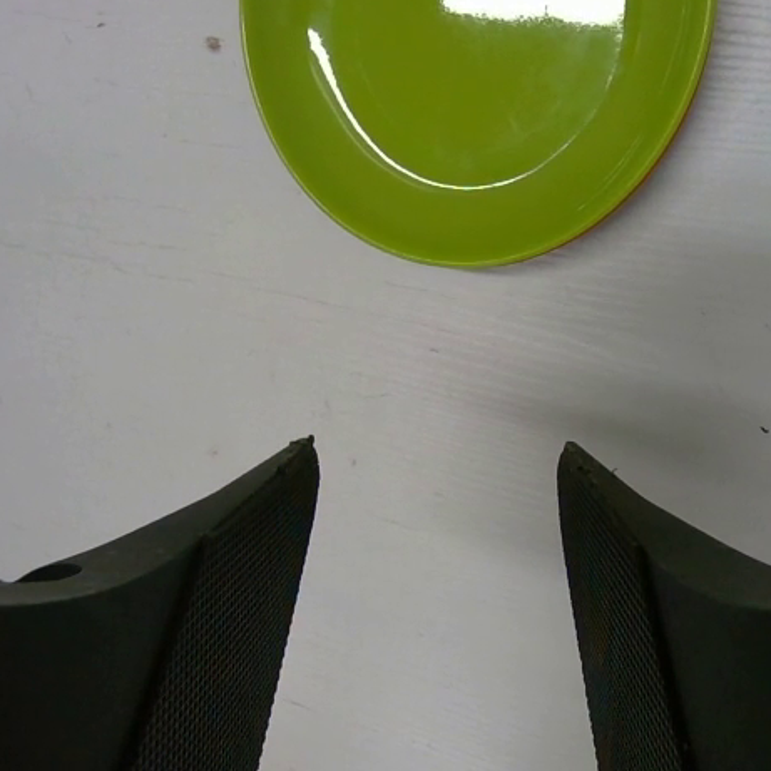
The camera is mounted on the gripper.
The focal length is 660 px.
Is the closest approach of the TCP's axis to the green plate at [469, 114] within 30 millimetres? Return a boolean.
true
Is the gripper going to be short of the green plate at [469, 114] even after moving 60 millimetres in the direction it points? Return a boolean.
true
